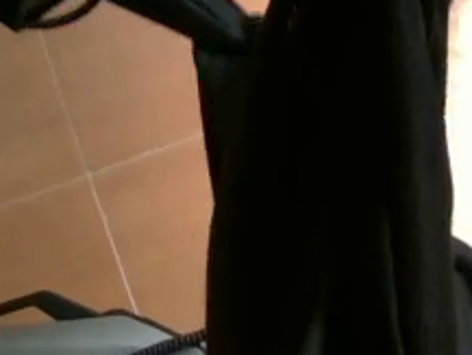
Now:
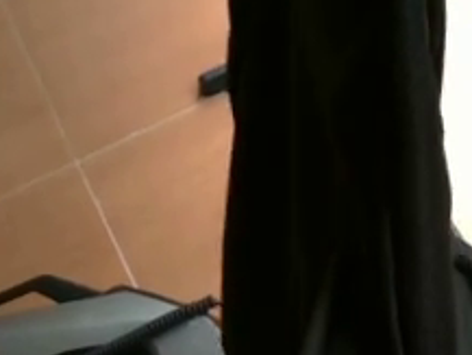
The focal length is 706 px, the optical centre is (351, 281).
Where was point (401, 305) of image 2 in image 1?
on the gripper
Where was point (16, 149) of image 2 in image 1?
[30, 156]
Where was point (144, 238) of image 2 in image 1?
[147, 257]
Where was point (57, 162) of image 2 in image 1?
[69, 173]
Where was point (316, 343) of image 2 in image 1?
on the gripper
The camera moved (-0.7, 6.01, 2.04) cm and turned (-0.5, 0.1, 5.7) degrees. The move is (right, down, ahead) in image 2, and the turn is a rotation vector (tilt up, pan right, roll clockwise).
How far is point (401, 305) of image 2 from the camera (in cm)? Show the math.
Match in image 1: it moves with the camera, so can't triangulate
Depth by eye ≈ 9.0 cm
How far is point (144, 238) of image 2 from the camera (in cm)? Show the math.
Match in image 1: (147, 257)
Lens distortion: small
Corrected for the turn = (147, 257) rotated by (0.5, -0.1, -5.7) degrees = (144, 271)
Shift in y = 271 - 238 = 33 px
Pixels from centre = 271 - 281 = -10 px
Depth = (focal length · move down - pixels from centre · move ahead) / shift = (706 · 6.01 - (-10) · 2.04) / 33 = (4243.06 - (-20.4)) / 33 = 4263.46 / 33 = 129.2 cm
